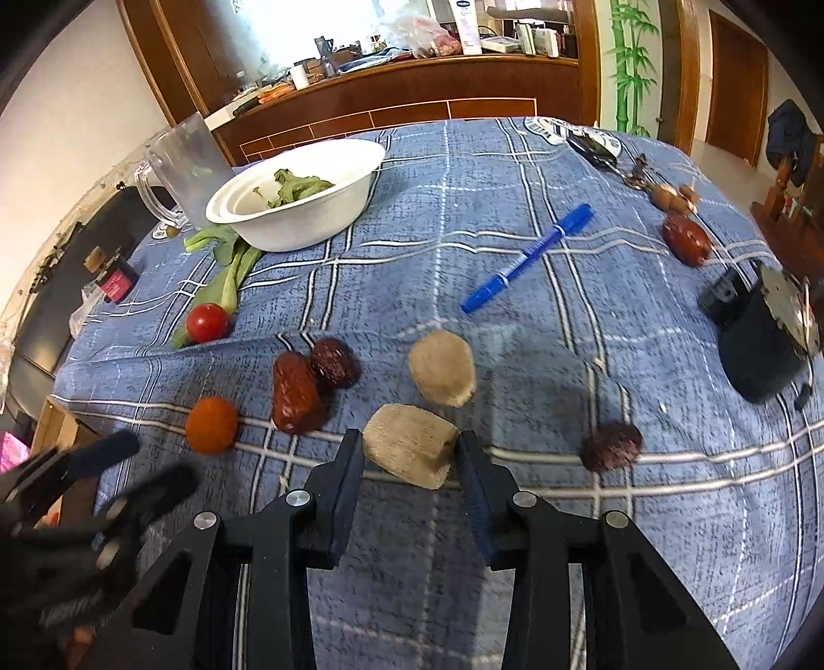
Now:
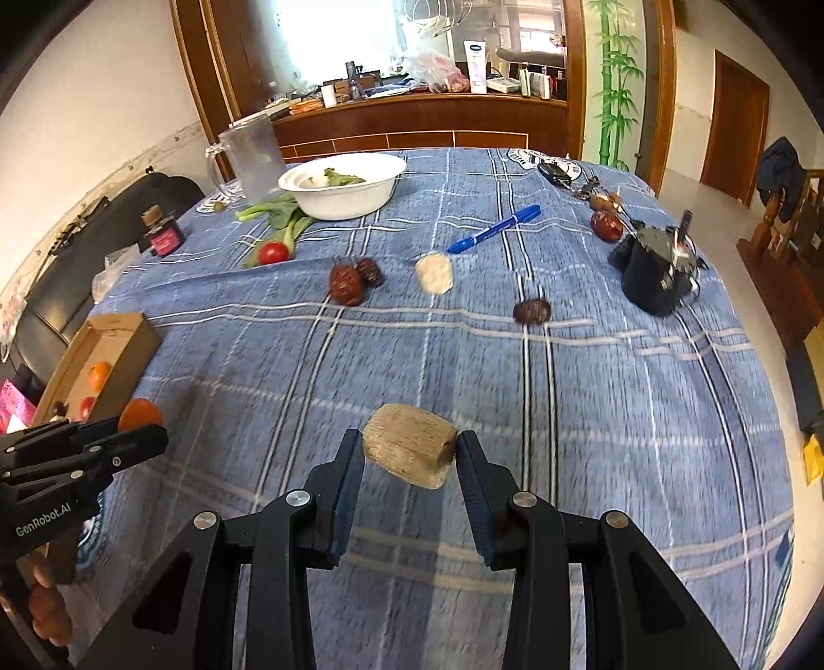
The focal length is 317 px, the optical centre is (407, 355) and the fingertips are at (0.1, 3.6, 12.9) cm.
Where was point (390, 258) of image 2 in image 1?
[366, 333]
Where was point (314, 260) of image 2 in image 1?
[256, 334]
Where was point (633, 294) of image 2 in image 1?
[738, 374]
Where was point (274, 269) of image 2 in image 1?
[206, 350]
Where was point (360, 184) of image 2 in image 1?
[317, 195]
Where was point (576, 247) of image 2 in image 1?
[658, 286]
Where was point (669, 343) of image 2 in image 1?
[770, 452]
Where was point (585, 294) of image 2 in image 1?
[684, 388]
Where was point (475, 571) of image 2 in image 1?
out of view
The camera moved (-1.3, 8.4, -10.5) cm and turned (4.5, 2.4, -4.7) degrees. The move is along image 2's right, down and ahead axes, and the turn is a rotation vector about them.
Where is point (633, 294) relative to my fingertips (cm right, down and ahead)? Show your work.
Same point in image 1: (738, 374)
Lens distortion: too large to triangulate
Depth by eye ~ 20.7 cm
Right of the camera ~ 18.5 cm
Down from the camera ~ -5.0 cm
Offset = (right, down, depth) - fingertips = (18.5, -5.0, 20.7) - (0.1, 3.6, 12.9) = (18.4, -8.6, 7.8) cm
Between the fingers? no
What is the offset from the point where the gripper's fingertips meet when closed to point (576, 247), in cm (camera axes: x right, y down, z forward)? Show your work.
Same point in image 1: (658, 286)
Lens distortion: too large to triangulate
Depth by eye ~ 25.9 cm
Right of the camera ~ 16.1 cm
Down from the camera ~ -10.4 cm
Offset = (right, down, depth) - fingertips = (16.1, -10.4, 25.9) - (0.1, 3.6, 12.9) = (16.0, -14.0, 13.0) cm
Between the fingers? no
